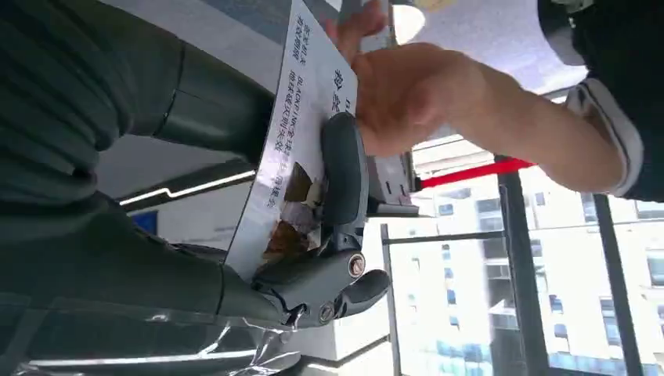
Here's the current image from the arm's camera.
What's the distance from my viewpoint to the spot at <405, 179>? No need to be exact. 1.4 m or so.
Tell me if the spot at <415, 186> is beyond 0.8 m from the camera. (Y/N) Y.
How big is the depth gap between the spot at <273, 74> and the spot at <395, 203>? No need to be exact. I'd say 1.0 m.
